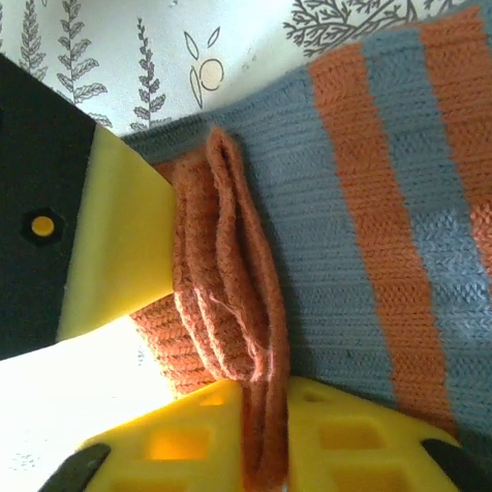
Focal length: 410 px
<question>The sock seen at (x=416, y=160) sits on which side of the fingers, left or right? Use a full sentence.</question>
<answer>The side of the gripper that the sock seen at (x=416, y=160) is on is the right.</answer>
